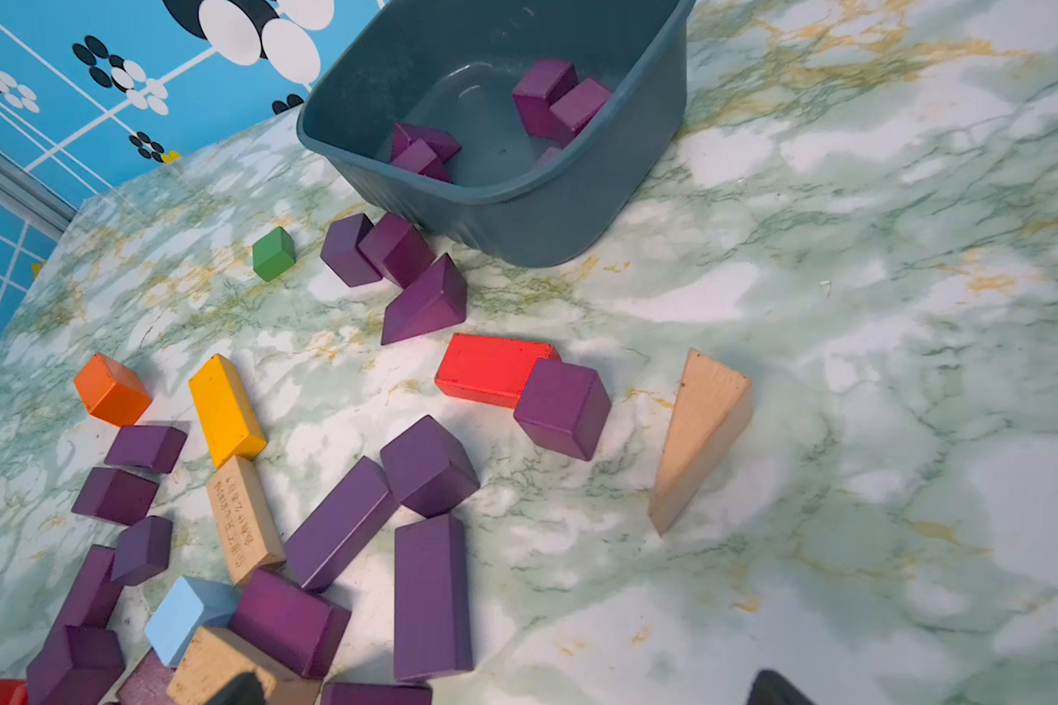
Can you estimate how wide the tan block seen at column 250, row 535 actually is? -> approximately 0.029 m
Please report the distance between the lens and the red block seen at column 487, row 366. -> approximately 0.247 m
